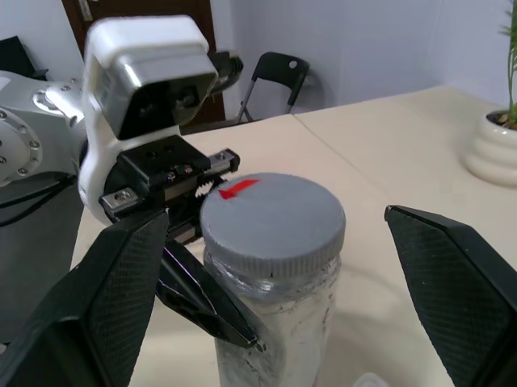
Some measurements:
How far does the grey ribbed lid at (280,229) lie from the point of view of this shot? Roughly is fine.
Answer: The grey ribbed lid at (280,229) appears at a camera distance of 10 centimetres.
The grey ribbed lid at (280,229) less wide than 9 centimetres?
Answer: Yes
